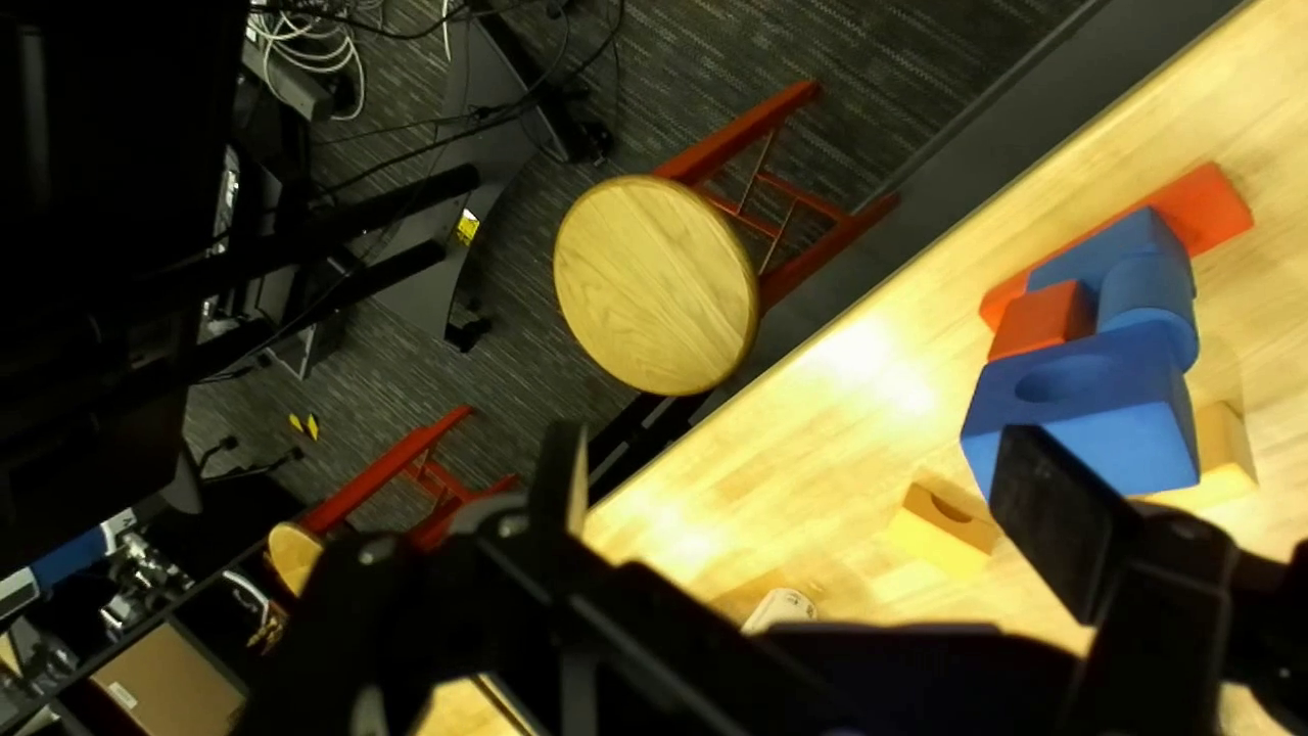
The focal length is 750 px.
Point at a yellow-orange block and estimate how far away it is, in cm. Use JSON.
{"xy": [951, 538], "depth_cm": 61.1}
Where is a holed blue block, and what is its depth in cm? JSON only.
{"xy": [1096, 386], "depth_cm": 30.0}
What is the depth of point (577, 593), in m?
0.091
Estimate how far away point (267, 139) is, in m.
2.168
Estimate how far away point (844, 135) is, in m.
1.511
